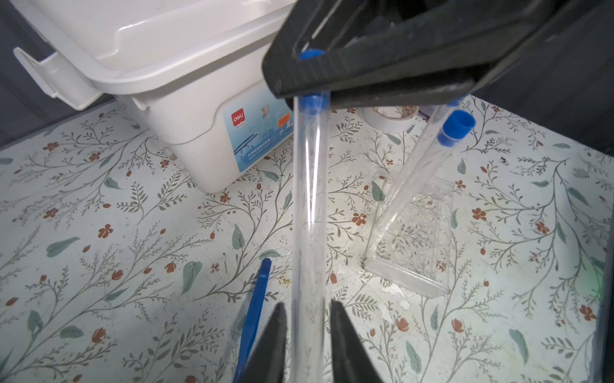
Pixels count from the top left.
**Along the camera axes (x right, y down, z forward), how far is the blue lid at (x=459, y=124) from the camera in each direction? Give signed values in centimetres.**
(9.6, -4.0, 13.6)

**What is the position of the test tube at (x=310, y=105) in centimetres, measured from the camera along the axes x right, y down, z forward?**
(0.1, -3.3, 8.9)

